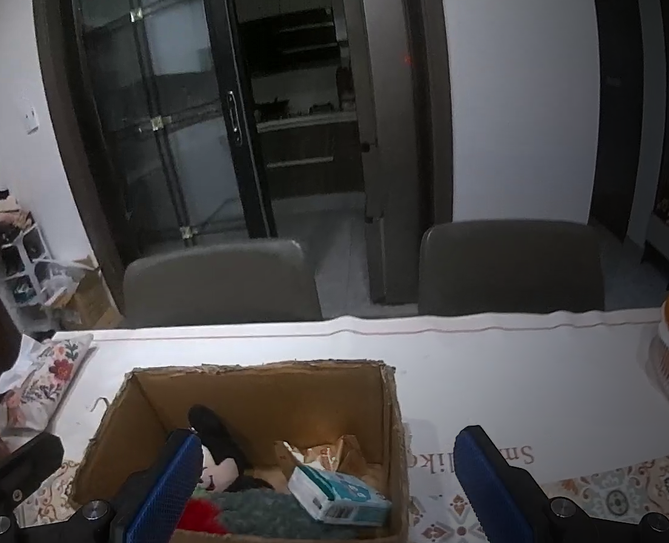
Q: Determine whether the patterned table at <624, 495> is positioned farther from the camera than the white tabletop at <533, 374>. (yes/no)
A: no
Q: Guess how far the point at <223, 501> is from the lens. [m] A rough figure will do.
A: 0.23
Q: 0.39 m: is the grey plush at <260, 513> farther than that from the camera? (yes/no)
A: no
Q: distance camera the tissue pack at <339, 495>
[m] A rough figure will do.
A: 0.23
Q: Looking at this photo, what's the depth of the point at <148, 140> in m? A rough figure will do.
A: 1.36
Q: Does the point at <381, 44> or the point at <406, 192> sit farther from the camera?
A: point at <406, 192>
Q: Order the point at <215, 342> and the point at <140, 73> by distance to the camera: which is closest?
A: point at <215, 342>
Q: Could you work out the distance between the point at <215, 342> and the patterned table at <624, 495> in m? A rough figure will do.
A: 0.60
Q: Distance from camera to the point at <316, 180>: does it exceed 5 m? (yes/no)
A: no
